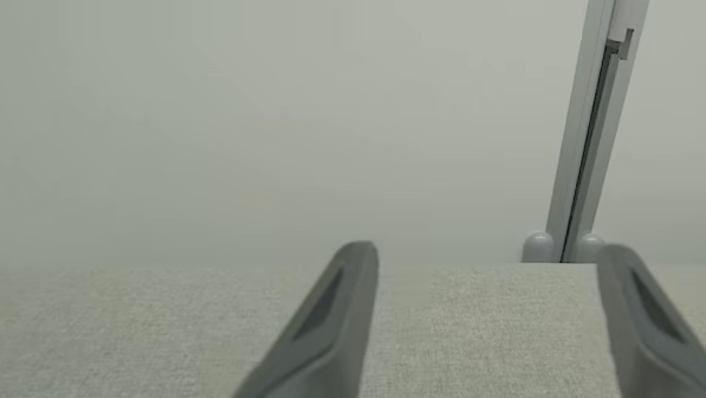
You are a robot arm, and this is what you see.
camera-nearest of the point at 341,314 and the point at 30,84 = the point at 341,314
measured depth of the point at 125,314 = 377 mm
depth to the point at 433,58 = 640 mm
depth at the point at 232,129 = 693 mm
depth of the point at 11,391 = 314 mm
